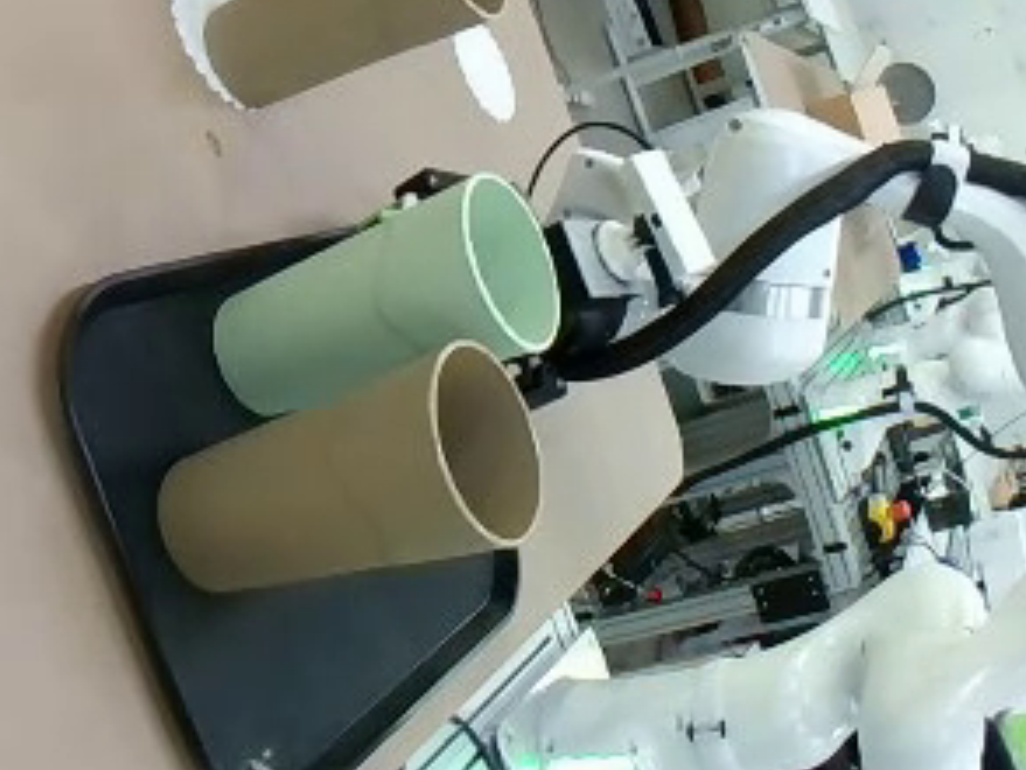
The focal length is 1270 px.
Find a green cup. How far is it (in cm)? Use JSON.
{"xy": [453, 267], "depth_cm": 55.6}
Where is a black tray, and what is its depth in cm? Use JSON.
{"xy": [295, 677], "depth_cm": 61.4}
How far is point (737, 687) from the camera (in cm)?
105.1
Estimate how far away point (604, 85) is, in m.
3.597
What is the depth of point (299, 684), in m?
0.615
